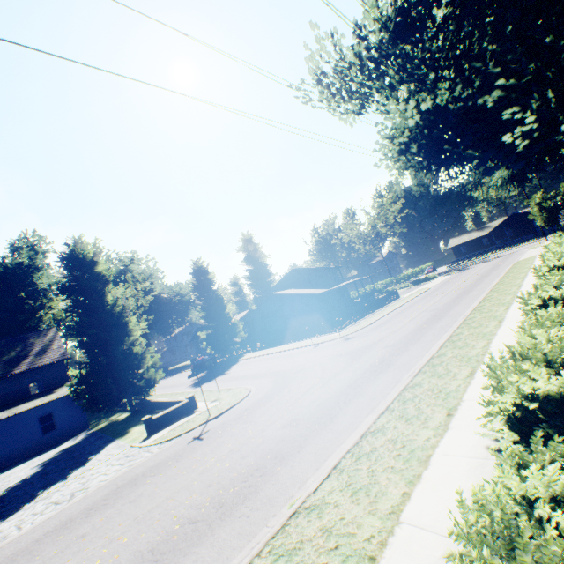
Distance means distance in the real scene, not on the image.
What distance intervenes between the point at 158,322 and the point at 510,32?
6743 cm

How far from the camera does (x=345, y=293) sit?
54.1 metres

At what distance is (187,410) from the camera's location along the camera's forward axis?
16453mm

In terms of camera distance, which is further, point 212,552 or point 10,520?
point 10,520

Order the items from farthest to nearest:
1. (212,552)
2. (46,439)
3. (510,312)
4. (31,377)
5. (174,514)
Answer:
(31,377) > (46,439) > (510,312) > (174,514) > (212,552)

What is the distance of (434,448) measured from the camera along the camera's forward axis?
5773 millimetres

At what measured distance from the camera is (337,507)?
17.0 feet

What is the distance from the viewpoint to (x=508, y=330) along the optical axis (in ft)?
36.2

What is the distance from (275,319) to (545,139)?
111 feet

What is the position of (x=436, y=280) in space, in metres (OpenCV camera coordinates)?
(23.86, -0.20, 43.50)

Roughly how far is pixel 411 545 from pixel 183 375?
4099 cm

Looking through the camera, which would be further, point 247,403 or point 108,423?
point 108,423

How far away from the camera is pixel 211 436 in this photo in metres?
11.5

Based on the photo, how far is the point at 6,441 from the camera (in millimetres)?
21656

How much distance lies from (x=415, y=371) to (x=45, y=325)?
56.8m

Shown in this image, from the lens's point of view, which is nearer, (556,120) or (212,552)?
(212,552)

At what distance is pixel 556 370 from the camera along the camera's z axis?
5012 millimetres

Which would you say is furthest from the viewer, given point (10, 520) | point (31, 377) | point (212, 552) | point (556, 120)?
point (31, 377)

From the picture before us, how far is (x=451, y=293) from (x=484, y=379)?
806 inches

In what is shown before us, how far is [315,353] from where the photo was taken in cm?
2084

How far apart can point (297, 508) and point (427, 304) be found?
23.0 metres

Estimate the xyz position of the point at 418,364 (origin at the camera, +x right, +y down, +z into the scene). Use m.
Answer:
(5.41, 3.28, 11.21)

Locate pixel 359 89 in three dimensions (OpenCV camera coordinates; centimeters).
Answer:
(276, -682, 999)
